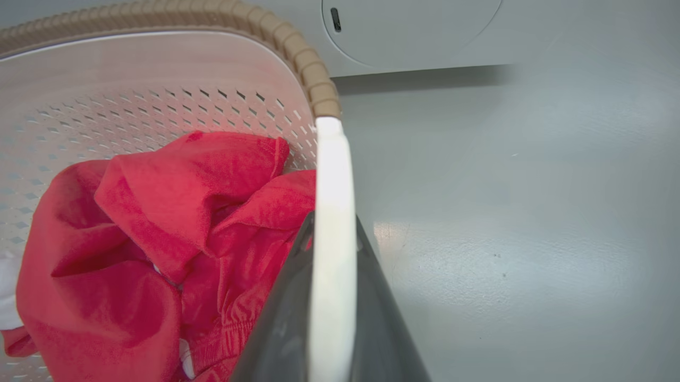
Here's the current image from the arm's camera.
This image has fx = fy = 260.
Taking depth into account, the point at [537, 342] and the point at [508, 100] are seven inches apart.
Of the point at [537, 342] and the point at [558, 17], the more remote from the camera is the point at [558, 17].
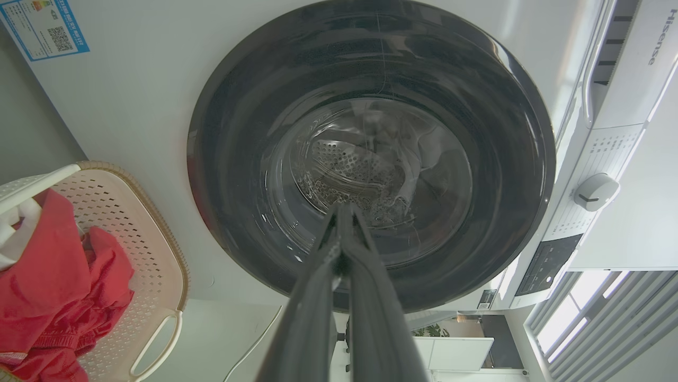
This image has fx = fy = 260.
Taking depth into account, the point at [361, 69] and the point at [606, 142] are fourteen inches apart.
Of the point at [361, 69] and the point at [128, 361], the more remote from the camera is the point at [128, 361].
